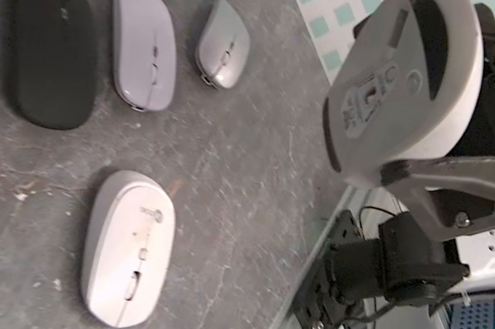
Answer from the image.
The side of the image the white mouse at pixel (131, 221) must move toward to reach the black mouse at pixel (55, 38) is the left.
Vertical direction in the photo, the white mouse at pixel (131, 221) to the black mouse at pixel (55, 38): up.
